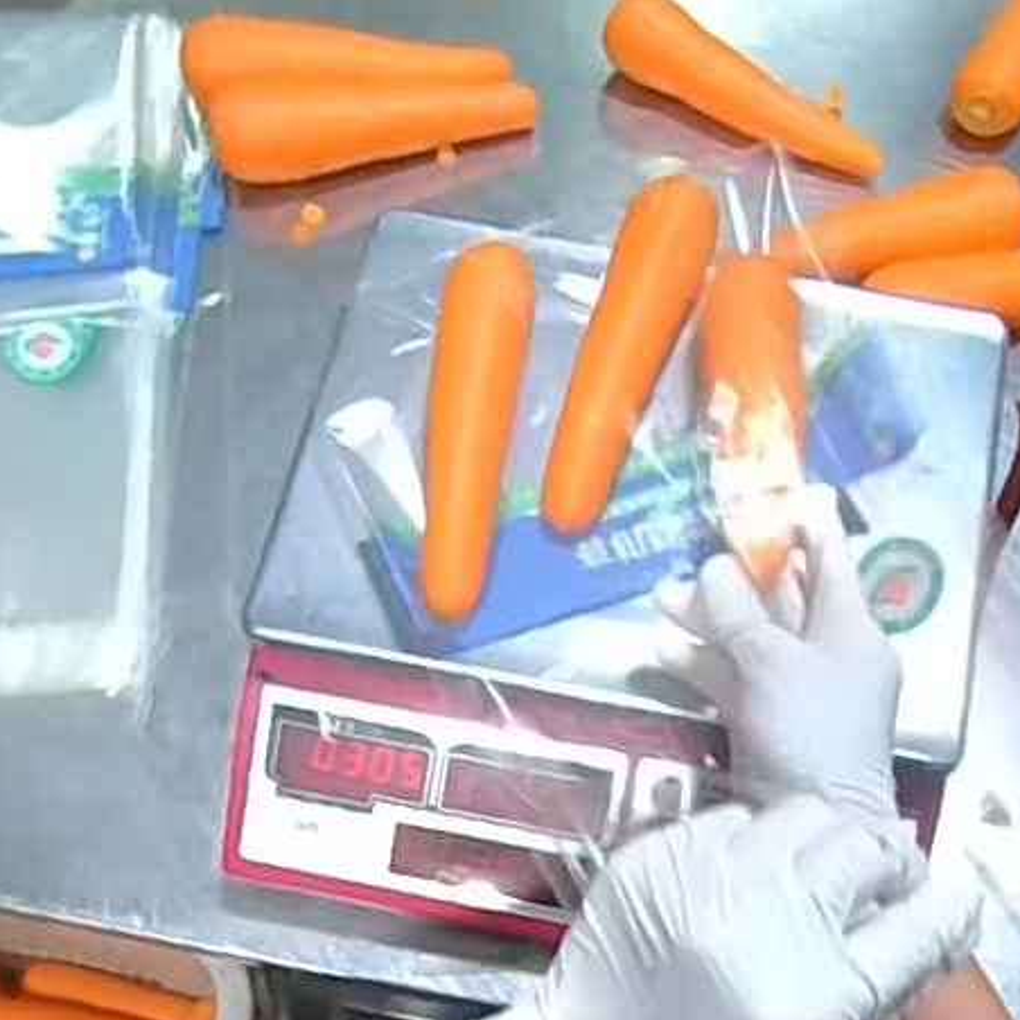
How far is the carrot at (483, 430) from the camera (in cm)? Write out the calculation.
Opposite edges: (500, 240), (437, 618)
Real size ≈ 16.0 cm
Apparent size = √((500 − 437)² + (618 − 240)²) = 383 px
Focal length ≈ 1260 px
Distance = focal length × real size ÷ apparent size = 1260 × 16.0 ÷ 383 = 52.6 cm
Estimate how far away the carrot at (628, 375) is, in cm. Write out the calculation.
Opposite edges: (689, 175), (566, 535)
Real size ≈ 16.2 cm
Apparent size = √((689 − 566)² + (535 − 175)²) = 380 px
Distance = focal length × real size ÷ apparent size = 1260 × 16.2 ÷ 380 = 53.7 cm
